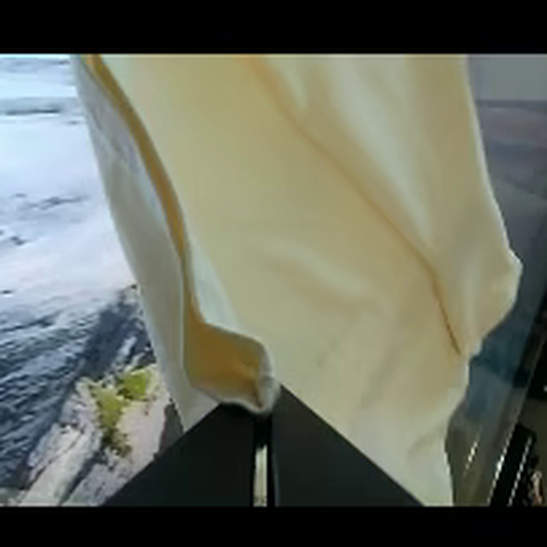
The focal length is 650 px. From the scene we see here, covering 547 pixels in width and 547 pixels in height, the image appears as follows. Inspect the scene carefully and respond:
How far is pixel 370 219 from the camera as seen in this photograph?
11.55 inches

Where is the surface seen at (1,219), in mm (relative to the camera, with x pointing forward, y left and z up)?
(262, 111, 22)

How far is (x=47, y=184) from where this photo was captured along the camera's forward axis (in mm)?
275

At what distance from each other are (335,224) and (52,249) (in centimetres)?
12.5

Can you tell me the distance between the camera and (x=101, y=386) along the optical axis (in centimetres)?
32.4

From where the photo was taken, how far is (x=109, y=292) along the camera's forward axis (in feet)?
1.040

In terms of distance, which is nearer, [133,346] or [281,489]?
[281,489]

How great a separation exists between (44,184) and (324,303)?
0.424ft

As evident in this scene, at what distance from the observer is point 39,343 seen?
290 millimetres

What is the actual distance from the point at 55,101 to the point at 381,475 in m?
0.220

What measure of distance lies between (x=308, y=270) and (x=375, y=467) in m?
0.160

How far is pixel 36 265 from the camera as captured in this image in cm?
28.1

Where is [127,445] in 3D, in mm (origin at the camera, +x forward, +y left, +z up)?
(346, 79, -93)

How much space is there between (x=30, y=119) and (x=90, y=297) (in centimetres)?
9.0

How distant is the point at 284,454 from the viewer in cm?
11.6

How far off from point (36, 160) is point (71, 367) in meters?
0.100

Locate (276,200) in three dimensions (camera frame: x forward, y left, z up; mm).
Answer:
(248, -1, 28)

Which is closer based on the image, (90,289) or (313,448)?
(313,448)

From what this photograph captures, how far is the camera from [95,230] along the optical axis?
302mm

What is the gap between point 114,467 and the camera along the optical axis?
1.119 feet
